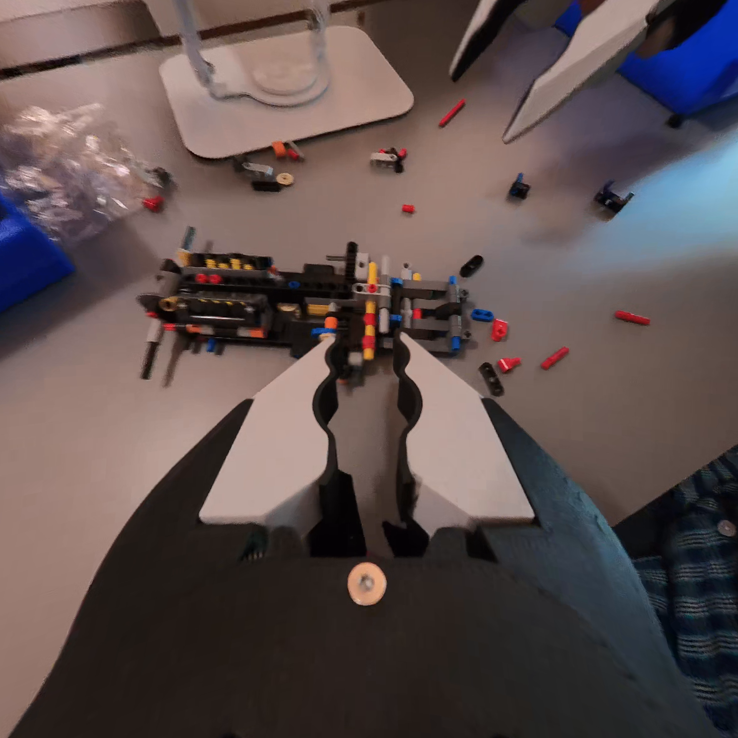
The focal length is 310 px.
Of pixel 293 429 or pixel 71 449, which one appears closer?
pixel 293 429

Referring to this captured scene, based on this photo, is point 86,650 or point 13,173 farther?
point 13,173

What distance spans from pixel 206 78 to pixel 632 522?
0.525 meters

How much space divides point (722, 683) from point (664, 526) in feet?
0.300

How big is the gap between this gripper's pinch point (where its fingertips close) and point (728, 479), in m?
0.308

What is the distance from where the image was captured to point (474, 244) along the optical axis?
252 millimetres

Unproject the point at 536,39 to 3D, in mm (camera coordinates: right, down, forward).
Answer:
(199, -394, 370)

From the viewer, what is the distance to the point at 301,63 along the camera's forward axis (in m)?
0.315

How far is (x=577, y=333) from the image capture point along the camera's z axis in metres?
0.225

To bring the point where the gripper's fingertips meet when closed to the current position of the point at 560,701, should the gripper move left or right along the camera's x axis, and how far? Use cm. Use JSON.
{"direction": "right", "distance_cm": 2.4}

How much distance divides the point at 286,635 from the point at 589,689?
40 millimetres

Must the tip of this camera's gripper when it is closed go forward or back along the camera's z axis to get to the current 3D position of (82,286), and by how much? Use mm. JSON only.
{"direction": "forward", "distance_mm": 74}

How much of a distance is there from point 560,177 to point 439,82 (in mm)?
172

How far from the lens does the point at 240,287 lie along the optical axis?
19.2 centimetres

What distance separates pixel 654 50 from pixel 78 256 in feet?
1.266

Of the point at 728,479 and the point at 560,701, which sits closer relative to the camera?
the point at 560,701

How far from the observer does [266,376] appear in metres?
0.205

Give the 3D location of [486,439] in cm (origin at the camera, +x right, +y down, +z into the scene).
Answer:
(3.0, 1.8, 8.0)

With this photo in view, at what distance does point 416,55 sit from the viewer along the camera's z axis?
13.74 inches

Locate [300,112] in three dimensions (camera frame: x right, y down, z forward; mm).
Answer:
(-66, -249, 299)

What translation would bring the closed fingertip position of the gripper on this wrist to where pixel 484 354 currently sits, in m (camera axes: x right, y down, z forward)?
(0.080, 0.005, 0.064)

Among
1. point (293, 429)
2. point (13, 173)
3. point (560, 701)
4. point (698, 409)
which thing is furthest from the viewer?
point (13, 173)

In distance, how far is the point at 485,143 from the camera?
29.8 centimetres

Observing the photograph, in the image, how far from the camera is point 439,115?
311 mm

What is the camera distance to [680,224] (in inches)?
10.48

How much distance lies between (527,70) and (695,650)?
1.736 feet

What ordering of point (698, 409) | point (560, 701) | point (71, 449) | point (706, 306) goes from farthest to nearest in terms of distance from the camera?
point (706, 306) → point (698, 409) → point (71, 449) → point (560, 701)
